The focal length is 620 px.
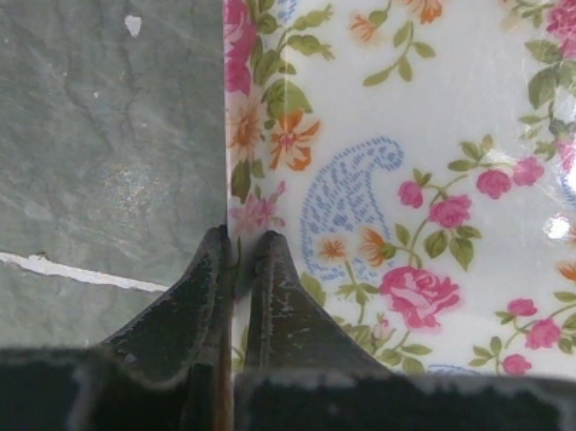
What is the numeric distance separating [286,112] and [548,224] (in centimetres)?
6.6

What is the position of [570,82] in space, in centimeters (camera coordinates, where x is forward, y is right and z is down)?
(12.8, 5.9, -2.8)

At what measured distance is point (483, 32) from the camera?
125 mm

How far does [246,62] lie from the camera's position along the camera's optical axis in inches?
5.10

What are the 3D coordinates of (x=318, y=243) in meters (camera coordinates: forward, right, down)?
(0.152, 0.007, 0.007)

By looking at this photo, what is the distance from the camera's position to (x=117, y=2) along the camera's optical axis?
0.131m

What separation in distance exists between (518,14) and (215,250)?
0.255ft

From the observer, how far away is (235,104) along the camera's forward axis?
13.4 cm

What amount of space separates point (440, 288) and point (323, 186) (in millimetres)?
40

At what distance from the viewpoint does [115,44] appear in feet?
0.446

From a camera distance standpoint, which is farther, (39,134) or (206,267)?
(39,134)

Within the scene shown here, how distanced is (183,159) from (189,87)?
1.8cm

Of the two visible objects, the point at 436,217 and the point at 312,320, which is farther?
the point at 436,217

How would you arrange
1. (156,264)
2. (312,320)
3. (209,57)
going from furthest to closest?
1. (156,264)
2. (209,57)
3. (312,320)

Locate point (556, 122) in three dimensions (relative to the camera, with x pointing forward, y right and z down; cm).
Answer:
(13.3, 5.8, -2.0)

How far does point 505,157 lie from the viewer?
5.42 inches

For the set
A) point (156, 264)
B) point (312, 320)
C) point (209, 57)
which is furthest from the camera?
point (156, 264)

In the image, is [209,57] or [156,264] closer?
[209,57]

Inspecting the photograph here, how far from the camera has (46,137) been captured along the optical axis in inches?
5.85

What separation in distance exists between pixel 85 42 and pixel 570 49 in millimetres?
105

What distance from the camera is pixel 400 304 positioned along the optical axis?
0.520ft

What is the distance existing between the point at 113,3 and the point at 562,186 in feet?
0.354

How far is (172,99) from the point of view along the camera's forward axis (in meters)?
0.141
